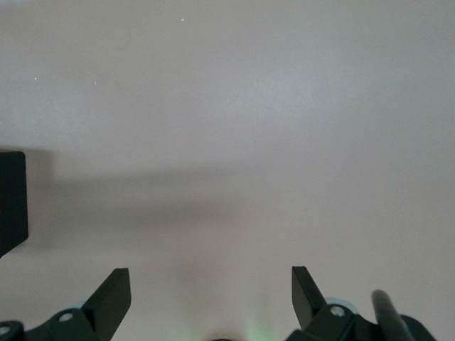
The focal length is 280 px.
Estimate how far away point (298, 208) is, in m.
0.645
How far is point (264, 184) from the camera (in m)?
0.638
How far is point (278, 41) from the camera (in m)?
0.583
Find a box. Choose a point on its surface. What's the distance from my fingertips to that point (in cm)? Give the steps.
Where the fingertips would meet: at (211, 271), depth ≈ 16.4 cm
Box: at (11, 199), depth ≈ 59.7 cm
Forward = object depth − fingertip depth = 59.7 − 16.4 = 43.3 cm
Right of the fingertips ≈ -46.6 cm
Down from the fingertips ≈ 0.1 cm
Straight-line distance = √(forward² + right² + down²) = √(43.3² + (-46.6)² + 0.1²) = 63.6 cm
